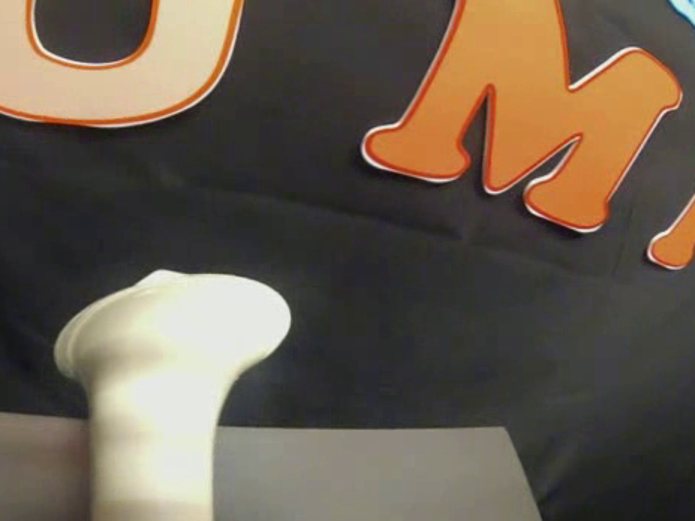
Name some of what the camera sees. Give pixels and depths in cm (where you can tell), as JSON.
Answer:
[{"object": "white garment steamer", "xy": [164, 467]}, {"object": "cloth wall", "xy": [373, 318], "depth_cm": 67.4}]

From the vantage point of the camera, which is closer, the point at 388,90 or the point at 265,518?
the point at 265,518

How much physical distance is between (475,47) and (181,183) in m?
0.361

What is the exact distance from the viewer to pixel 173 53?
0.418 meters

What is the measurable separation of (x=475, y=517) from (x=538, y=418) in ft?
2.534

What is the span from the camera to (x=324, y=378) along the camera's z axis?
720 mm

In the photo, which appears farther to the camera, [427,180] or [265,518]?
[427,180]

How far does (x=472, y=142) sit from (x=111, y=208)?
0.415 meters

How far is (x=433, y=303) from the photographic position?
26.30 inches

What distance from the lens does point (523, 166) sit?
541 mm

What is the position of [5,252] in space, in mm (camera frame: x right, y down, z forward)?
(-436, -33, 530)

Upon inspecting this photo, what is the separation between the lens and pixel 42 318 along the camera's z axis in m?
0.593

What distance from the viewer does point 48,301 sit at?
0.582 meters

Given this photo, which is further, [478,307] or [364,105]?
[478,307]

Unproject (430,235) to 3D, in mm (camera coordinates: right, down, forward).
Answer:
(103, -37, 601)

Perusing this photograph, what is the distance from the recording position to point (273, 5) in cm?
40.3

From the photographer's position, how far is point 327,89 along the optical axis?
46.8 centimetres

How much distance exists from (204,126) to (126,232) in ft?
0.594
